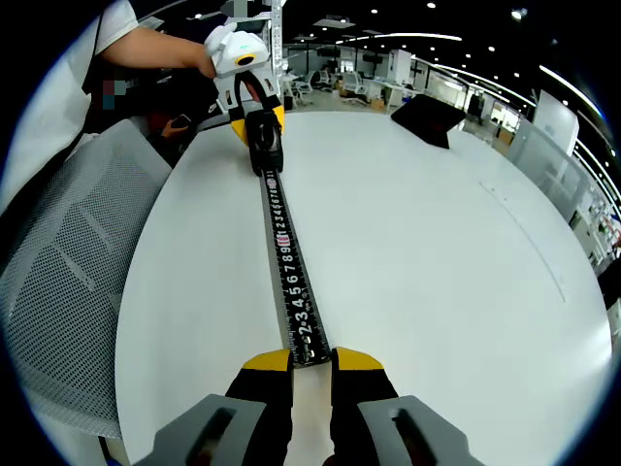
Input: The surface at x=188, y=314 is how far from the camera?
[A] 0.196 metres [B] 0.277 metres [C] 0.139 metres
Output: C
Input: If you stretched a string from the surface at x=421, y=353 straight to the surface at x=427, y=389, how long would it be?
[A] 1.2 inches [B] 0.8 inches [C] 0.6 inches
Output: A
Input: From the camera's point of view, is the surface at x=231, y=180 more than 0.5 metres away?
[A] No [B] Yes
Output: A
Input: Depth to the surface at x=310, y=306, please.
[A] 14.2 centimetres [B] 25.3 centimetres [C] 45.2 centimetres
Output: A
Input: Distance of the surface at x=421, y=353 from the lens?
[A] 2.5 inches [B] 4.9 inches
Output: B
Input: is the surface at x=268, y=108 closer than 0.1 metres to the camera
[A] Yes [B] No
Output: B
